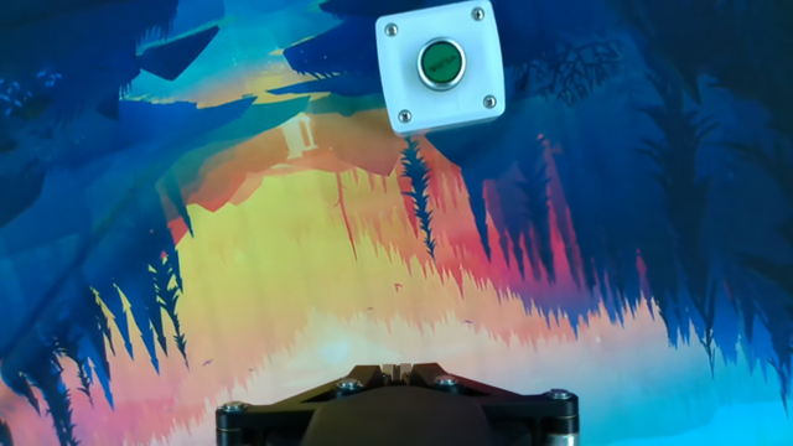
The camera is 421 millimetres above the table.
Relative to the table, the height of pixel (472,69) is 73 millimetres.
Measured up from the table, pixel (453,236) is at 0 millimetres.
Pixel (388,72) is 72 millimetres above the table.
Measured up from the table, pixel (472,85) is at 73 millimetres.
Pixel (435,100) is 72 millimetres above the table.
